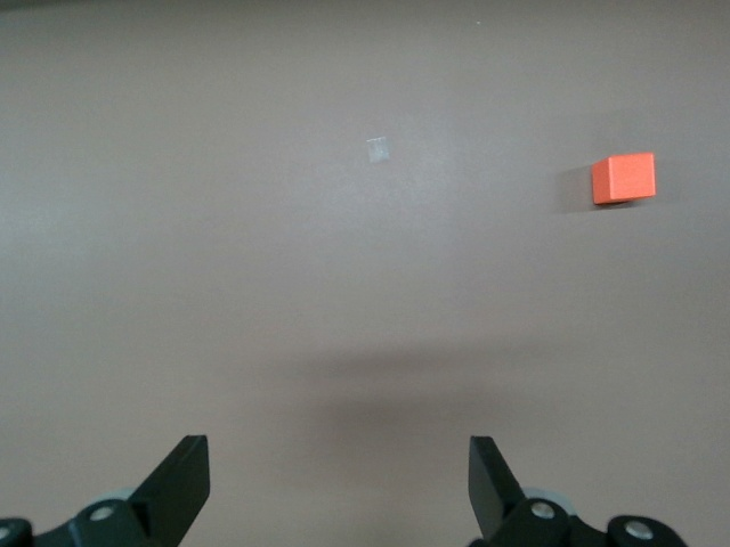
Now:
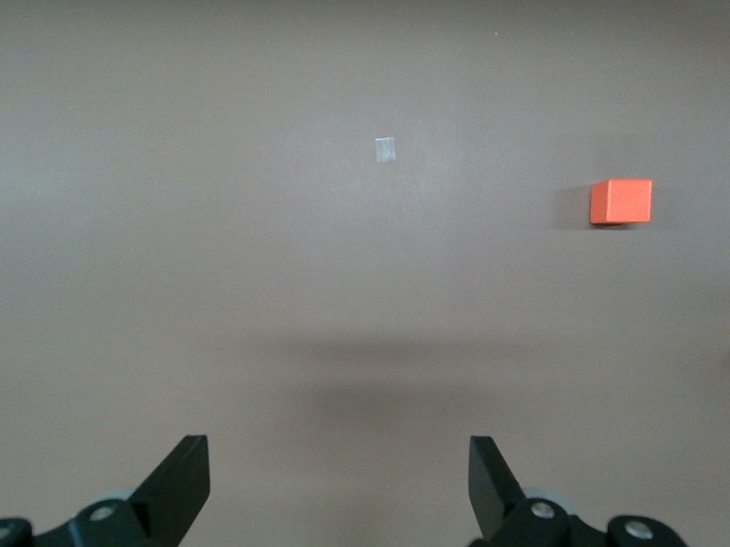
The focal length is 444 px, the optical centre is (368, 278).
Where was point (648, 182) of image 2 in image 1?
[649, 156]
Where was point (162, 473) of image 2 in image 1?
on the gripper
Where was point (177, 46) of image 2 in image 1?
[161, 67]
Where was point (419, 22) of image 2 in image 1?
[399, 19]
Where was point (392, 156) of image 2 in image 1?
[386, 156]
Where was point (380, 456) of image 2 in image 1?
[402, 463]
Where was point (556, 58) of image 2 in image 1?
[541, 41]
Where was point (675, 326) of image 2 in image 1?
[694, 301]
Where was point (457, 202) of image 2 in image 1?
[456, 195]
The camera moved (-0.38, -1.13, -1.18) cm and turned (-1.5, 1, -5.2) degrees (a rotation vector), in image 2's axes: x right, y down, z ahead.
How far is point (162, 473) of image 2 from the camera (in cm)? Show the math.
Match in image 1: it moves with the camera, so can't triangulate
Depth by eye: about 12.2 cm
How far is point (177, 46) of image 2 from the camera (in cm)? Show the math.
Match in image 1: (161, 67)
Lens distortion: small
With the camera's turn undone = (161, 67) rotated by (1.5, -1, 5.2) degrees = (170, 32)
Shift in y = 32 - 46 = -14 px
Pixels from centre = 32 - 278 = -246 px
Depth = (focal length * move down - pixels from centre * move ahead) / shift = (444 * (-1.13) - (-246) * (-1.18)) / (-14) = (-501.72 - 290.28) / (-14) = -792 / (-14) = 56.6 cm
